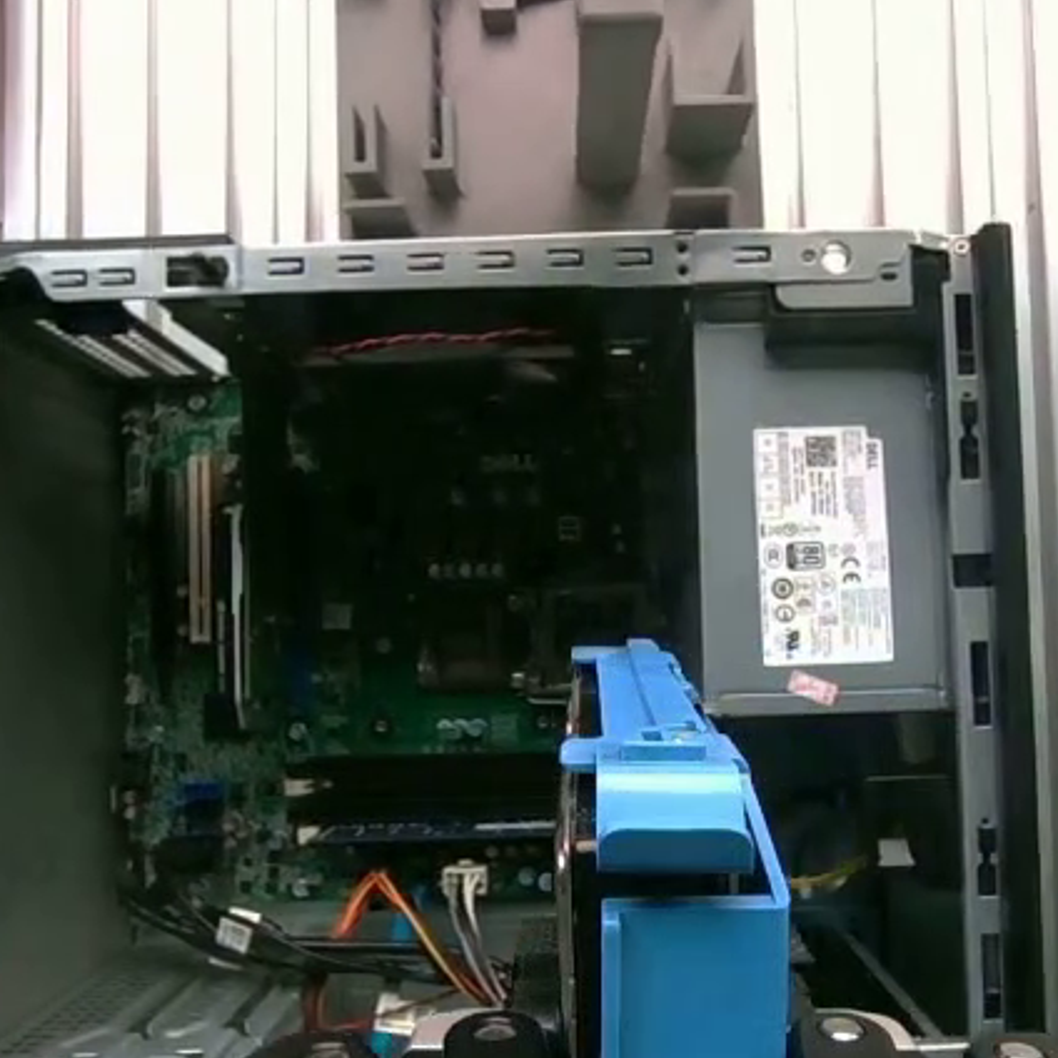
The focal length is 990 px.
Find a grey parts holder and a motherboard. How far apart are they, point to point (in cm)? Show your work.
Grey parts holder: pixel (510, 111), depth ≈ 48.4 cm
Motherboard: pixel (368, 572), depth ≈ 46.2 cm
Gap across the image ≈ 23.6 cm
Depth gap = 48.4 − 46.2 = 2.2 cm
Straight-line distance = √(gap across the image² + depth gap²) = √(23.6² + 2.2²) = 23.7 cm
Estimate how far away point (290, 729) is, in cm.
45.7
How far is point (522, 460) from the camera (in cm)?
46.2
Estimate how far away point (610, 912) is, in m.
0.11
